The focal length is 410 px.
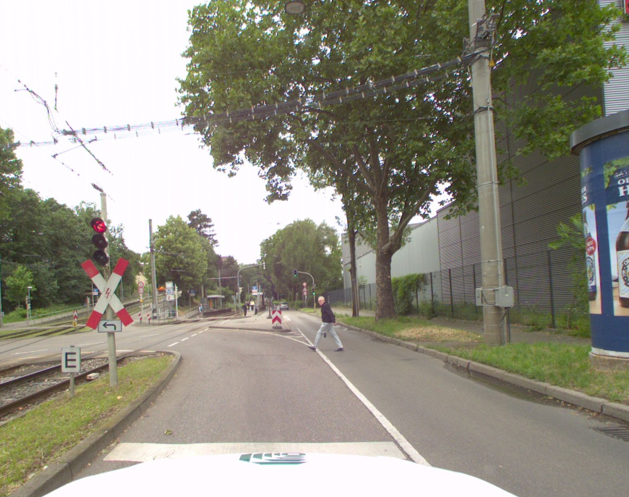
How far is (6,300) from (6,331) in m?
24.2

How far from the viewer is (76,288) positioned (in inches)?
2631

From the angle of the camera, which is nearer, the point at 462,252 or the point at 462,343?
the point at 462,343

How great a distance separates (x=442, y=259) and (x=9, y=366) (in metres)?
26.2

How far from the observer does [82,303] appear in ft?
224

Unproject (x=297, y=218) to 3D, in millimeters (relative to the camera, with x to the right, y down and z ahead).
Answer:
(-3710, -5216, 76869)

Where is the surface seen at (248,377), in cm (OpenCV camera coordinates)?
(-138, 259, 796)

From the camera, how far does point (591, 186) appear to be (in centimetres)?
779

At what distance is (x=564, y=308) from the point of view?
43.9 feet

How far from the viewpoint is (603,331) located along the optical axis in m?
7.46

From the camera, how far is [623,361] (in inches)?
280

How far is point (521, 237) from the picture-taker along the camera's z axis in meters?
20.8

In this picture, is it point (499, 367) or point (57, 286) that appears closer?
point (499, 367)

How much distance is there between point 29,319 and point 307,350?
48173 mm

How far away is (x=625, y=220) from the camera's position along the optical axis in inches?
289

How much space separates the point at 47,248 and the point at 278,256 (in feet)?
127

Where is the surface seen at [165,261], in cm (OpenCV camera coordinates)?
(-2131, 185, 5552)

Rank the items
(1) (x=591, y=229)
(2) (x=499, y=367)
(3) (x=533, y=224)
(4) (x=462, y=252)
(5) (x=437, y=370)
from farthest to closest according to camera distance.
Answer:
(4) (x=462, y=252)
(3) (x=533, y=224)
(5) (x=437, y=370)
(2) (x=499, y=367)
(1) (x=591, y=229)

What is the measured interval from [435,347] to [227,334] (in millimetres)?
10810

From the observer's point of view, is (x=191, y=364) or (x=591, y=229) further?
(x=191, y=364)

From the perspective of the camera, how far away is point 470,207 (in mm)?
16024

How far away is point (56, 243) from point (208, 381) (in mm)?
66741

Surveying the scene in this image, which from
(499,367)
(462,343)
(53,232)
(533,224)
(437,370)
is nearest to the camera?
(499,367)
